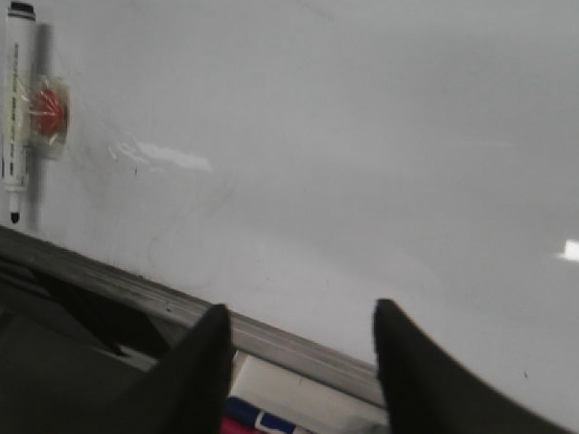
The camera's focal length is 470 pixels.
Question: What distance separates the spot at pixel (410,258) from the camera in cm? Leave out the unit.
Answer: 24

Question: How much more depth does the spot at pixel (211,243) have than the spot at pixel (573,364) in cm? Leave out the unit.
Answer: 6

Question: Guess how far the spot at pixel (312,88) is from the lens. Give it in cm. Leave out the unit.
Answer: 24

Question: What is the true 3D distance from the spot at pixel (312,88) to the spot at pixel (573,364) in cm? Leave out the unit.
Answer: 18

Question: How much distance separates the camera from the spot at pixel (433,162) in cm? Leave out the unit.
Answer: 23

